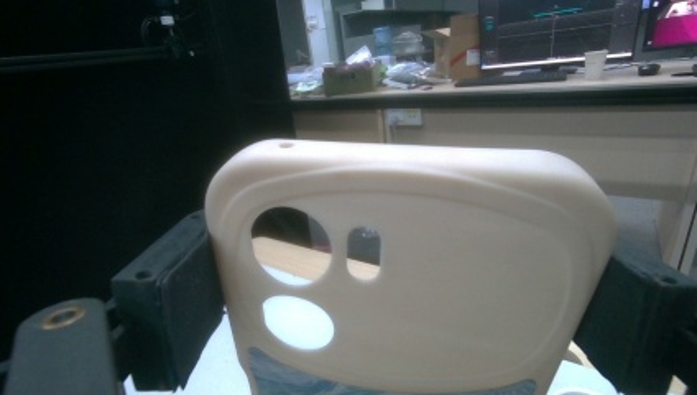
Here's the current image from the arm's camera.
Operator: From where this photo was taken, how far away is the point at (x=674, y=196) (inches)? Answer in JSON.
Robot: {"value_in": 50.0}
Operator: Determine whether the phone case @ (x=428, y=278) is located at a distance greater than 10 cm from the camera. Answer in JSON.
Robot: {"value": false}
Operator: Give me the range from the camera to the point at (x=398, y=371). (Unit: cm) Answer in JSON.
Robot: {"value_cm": 8.2}
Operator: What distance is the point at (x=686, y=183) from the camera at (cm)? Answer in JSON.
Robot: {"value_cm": 123.5}
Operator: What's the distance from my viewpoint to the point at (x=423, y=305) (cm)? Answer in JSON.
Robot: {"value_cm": 7.6}
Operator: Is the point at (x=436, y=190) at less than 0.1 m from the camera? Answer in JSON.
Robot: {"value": true}
